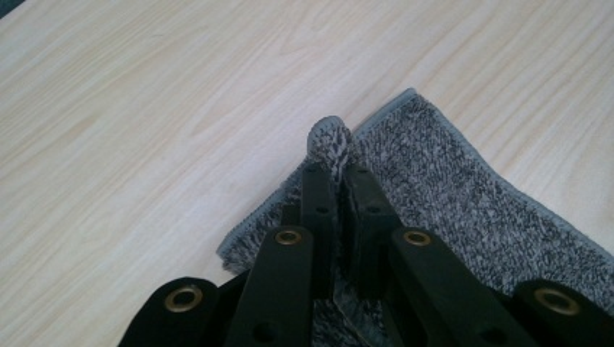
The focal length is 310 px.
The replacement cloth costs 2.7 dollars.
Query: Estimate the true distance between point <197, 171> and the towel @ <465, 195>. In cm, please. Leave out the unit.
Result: 14.7
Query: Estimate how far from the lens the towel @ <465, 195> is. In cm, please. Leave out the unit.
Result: 16.1
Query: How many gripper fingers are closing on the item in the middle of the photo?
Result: Two fingers
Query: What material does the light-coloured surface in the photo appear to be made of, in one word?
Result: Wood
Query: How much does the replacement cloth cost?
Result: 2.7 dollars
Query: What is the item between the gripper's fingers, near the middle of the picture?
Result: It is a dark grey, speckled cloth that looks like a towel.
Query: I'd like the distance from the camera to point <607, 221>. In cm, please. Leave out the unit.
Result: 15.6
